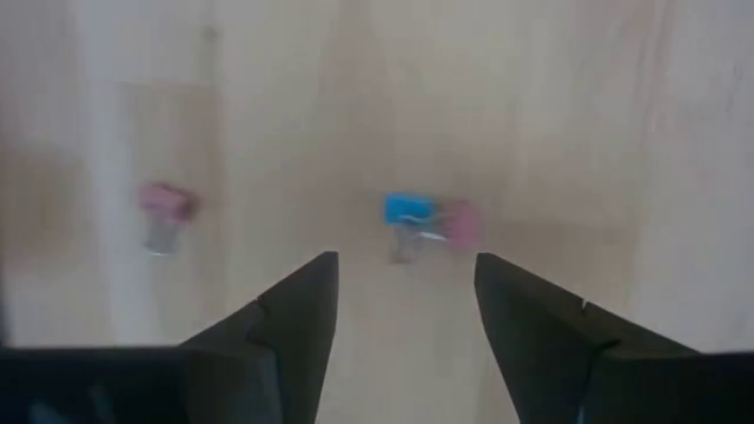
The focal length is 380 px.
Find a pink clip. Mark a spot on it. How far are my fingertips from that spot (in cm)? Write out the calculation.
Where the fingertips would meet: pixel (414, 278), depth ≈ 10.9 cm
Pink clip: pixel (164, 205), depth ≈ 12.7 cm
Forward = object depth − fingertip depth = 12.7 − 10.9 = 1.8 cm
Right of the fingertips ≈ -8.2 cm
Down from the fingertips ≈ -2.1 cm
Distance = √(forward² + right² + down²) = √(1.8² + (-8.2)² + (-2.1)²) = 8.7 cm
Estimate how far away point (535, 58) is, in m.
0.115
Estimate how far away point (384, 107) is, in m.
0.120
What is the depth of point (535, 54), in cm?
11.5
